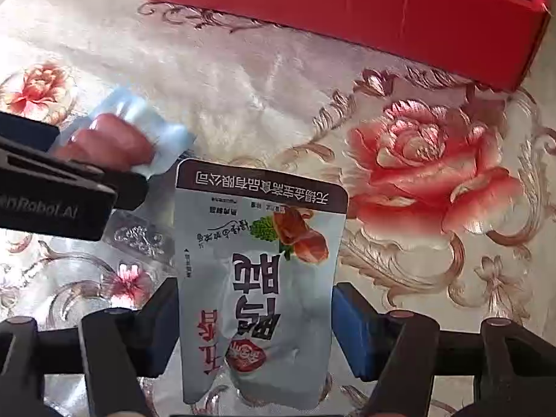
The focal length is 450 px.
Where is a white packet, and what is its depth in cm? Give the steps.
Location: (256, 237)
Opposite edges: (239, 390), (264, 170)
Size in pixels = sqrt((264 - 239)^2 + (390 - 170)^2) = 221 px
Real size: about 7.4 cm
Distance from the camera = focal length * real size / size in pixels = 450 * 7.4 / 221 = 15.1 cm
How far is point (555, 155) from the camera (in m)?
0.216
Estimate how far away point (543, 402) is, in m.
0.053
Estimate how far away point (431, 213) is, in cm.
21.3
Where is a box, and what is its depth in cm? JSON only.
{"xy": [454, 25], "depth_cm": 22.1}
